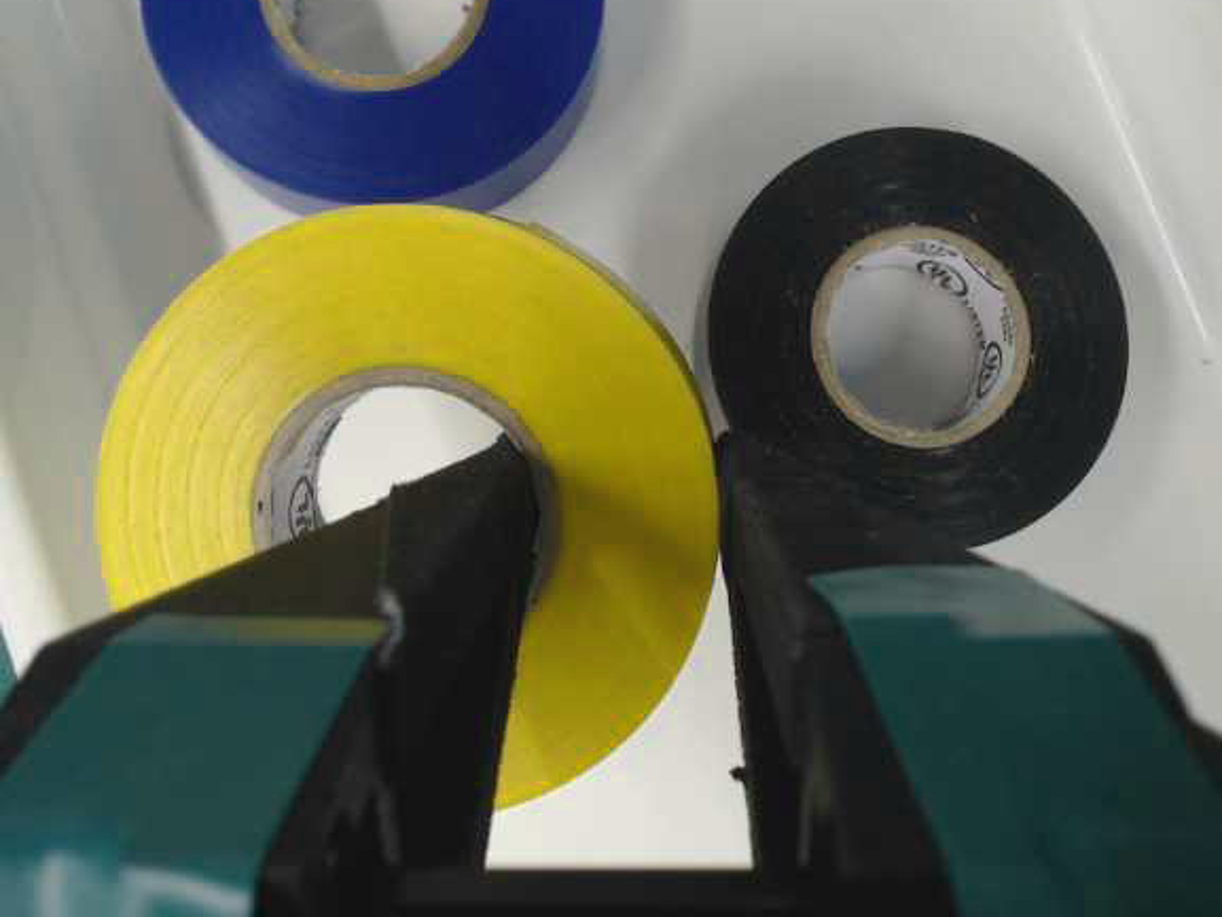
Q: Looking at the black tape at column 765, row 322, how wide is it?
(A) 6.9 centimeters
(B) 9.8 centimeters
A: A
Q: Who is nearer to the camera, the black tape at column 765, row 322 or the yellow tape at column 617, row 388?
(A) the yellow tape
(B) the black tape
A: A
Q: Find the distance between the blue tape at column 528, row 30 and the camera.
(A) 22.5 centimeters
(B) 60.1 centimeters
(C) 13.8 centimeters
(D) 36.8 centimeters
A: A
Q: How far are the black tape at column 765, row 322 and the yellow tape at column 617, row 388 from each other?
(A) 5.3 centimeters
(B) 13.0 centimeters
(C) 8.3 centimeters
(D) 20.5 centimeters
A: C
